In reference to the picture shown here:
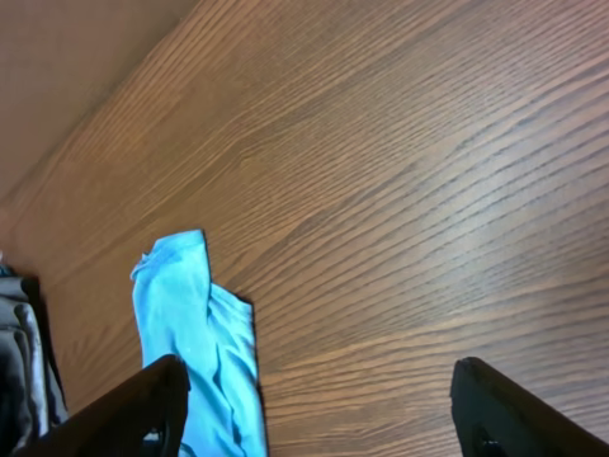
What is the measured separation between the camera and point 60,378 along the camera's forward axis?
2.031 ft

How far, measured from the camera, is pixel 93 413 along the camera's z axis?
0.217ft

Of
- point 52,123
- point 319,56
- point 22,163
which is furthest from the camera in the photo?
point 22,163

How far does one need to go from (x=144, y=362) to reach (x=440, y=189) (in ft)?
1.334

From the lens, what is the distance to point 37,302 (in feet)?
2.038

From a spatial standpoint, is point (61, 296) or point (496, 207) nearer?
point (496, 207)

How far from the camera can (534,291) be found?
0.286 metres

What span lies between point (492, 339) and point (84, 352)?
534mm

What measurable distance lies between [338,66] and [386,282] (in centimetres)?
18.8

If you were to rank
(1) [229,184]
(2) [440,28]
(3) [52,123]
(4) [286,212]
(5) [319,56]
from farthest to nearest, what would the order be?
(3) [52,123] → (1) [229,184] → (4) [286,212] → (5) [319,56] → (2) [440,28]

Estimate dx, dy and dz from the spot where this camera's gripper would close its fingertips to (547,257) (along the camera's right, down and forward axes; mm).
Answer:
(167, -15, 185)

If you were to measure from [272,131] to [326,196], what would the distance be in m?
0.084

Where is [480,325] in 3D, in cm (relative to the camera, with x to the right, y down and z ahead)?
(13.3, 7.4, 30.7)

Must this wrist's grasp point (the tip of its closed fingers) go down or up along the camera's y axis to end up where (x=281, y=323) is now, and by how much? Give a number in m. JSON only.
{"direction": "down", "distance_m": 0.058}

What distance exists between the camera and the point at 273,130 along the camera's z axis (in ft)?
1.277

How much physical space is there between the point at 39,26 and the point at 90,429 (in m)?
0.454

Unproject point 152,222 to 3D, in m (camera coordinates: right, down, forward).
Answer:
(-0.176, -0.007, 0.486)

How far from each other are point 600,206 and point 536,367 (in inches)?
4.78

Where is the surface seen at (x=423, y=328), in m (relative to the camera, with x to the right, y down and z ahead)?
(0.096, 0.081, 0.330)

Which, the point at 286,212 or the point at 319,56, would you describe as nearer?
the point at 319,56

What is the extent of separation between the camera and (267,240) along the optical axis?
1.322ft

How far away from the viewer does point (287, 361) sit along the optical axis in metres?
0.403

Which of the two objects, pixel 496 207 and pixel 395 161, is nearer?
pixel 496 207

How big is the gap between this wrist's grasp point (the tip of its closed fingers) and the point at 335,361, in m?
0.294

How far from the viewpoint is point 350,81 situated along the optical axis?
345mm

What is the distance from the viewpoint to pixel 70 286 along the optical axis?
1.917 ft

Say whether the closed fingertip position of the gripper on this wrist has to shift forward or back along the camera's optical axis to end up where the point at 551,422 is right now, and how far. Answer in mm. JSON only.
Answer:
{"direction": "back", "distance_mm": 34}
